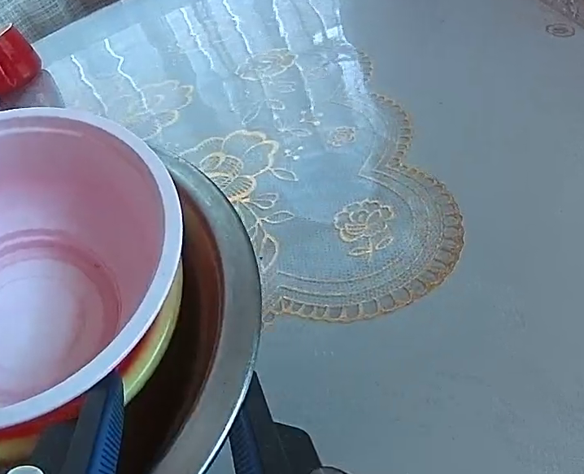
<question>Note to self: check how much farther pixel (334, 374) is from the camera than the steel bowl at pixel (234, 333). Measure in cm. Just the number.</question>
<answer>9.1</answer>
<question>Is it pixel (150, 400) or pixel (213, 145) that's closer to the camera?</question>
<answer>pixel (150, 400)</answer>
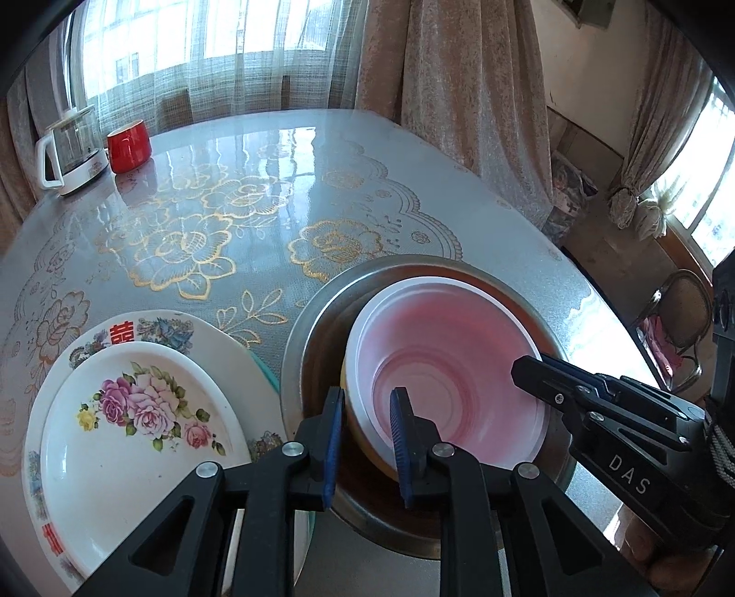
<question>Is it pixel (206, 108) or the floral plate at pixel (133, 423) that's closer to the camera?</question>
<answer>floral plate at pixel (133, 423)</answer>
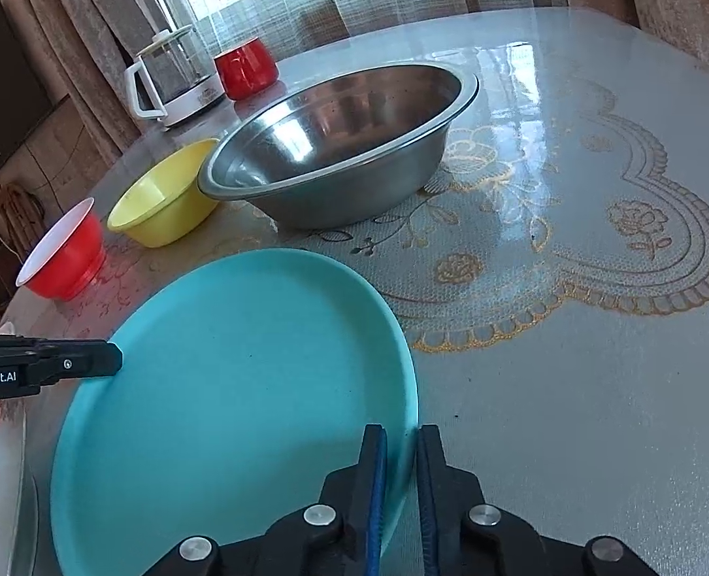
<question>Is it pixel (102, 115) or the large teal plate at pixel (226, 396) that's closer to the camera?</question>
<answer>large teal plate at pixel (226, 396)</answer>
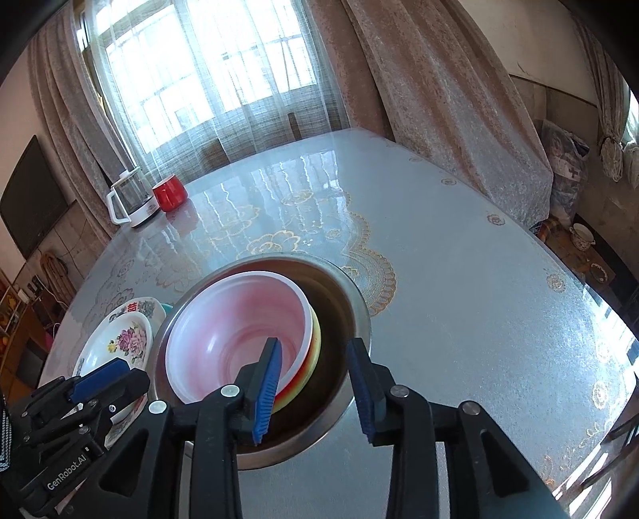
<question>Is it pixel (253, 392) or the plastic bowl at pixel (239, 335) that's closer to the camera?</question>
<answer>pixel (253, 392)</answer>
